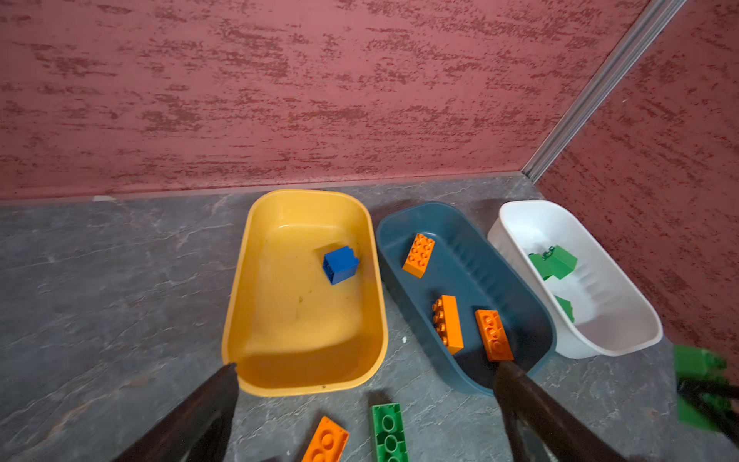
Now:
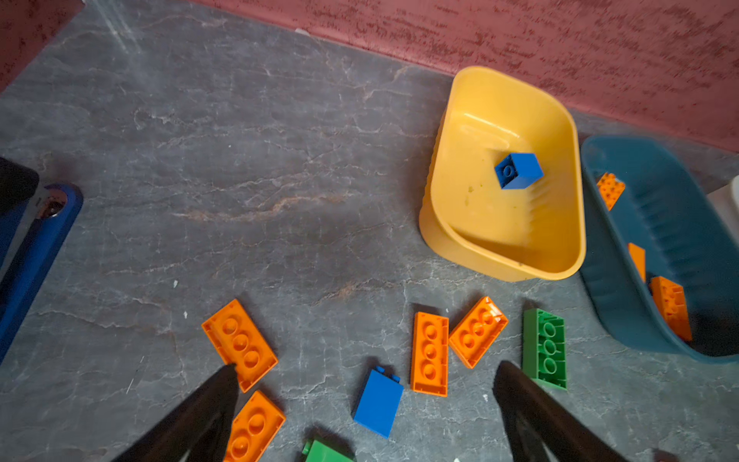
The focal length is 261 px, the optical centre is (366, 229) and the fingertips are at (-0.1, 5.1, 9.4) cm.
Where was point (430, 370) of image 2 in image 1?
out of view
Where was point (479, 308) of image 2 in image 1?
[319, 433]
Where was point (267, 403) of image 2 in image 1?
out of view
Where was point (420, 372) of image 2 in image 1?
out of view
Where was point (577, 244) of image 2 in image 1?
[381, 331]
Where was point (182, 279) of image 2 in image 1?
out of view
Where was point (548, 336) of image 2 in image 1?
[388, 431]
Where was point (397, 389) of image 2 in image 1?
out of view
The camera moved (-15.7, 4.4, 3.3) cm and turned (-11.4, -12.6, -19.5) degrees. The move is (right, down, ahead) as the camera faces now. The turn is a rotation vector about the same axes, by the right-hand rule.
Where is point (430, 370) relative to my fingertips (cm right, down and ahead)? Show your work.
In image 1: out of view, so can't triangulate
Depth ≈ 24.2 cm
Right of the camera ≈ 5.9 cm
Down from the camera ≈ 12.3 cm
From the fingertips = (right, down, depth) - fingertips = (5.9, 12.3, 24.2) - (-0.1, 5.1, 9.4) = (6.0, 7.2, 14.8) cm
Is that point where the fingertips would close? no
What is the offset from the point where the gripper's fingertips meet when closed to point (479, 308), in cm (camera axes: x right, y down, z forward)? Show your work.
In image 1: (319, 433)
Lens distortion: small
Corrected for the turn = (319, 433) rotated by (11.4, 12.6, 19.5) degrees = (330, 341)
Shift in x = 330 - 479 = -149 px
Pixels from centre = 330 - 366 = -36 px
Depth = (focal length · move right - pixels from centre · move ahead) / shift = (261 · (-15.7) - (-36) · 3.3) / (-149) = (-4097.7 - (-118.8)) / (-149) = -3978.9 / (-149) = 26.7 cm
Right of the camera ≈ 11.5 cm
Down from the camera ≈ 7.6 cm
From the fingertips = (right, down, depth) - fingertips = (11.5, 7.6, 26.7) - (-0.1, 5.1, 9.4) = (11.6, 2.5, 17.3) cm
Is that point where the fingertips would close? no
